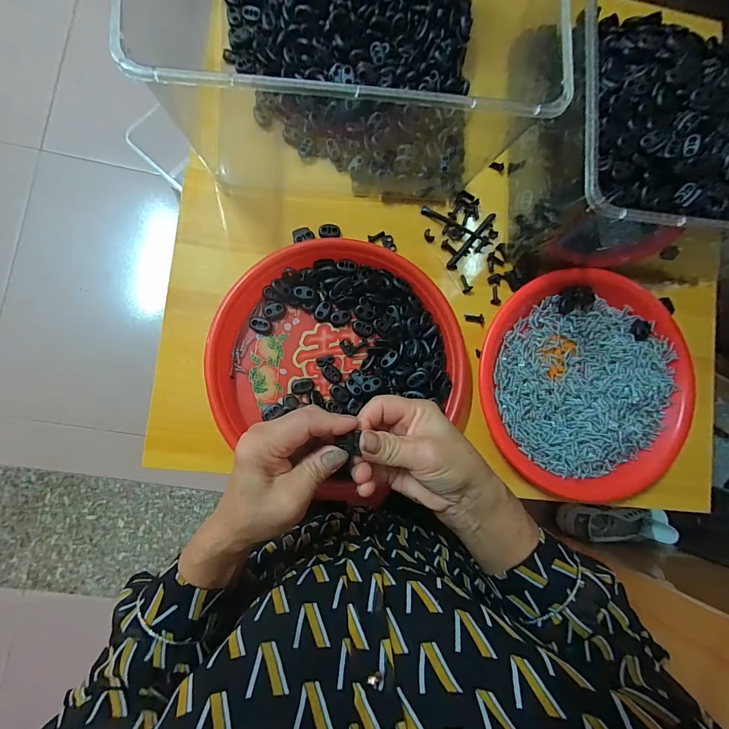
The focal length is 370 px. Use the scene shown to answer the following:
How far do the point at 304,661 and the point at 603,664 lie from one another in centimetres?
21.3

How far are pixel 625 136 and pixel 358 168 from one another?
25.1 centimetres

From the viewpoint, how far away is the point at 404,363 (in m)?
0.36

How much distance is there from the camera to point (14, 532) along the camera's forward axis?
742 mm

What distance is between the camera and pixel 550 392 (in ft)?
1.25

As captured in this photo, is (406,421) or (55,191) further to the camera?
(55,191)

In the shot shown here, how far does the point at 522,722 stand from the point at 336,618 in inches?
4.36

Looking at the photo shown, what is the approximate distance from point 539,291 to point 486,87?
0.24m

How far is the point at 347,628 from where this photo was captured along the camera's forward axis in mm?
222

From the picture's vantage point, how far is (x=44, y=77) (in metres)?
1.02

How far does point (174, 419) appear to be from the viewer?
13.62 inches

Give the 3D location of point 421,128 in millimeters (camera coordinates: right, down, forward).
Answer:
(56, -238, 385)

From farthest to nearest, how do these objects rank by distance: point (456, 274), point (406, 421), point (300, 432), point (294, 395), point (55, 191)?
point (55, 191) → point (456, 274) → point (294, 395) → point (406, 421) → point (300, 432)

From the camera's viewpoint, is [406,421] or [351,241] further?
[351,241]

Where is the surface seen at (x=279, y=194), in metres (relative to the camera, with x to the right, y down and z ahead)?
(-0.087, -0.170, 0.374)

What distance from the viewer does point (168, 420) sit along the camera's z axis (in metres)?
0.34

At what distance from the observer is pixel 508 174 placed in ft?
1.36

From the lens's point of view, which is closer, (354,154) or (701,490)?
(354,154)

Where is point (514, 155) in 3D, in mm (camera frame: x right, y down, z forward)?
(157, -219, 404)

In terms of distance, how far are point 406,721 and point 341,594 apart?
0.245 feet

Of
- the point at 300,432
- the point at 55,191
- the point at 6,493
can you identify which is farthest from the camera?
the point at 55,191

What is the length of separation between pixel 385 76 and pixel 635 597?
832 millimetres

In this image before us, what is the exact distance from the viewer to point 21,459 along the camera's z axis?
0.83 meters
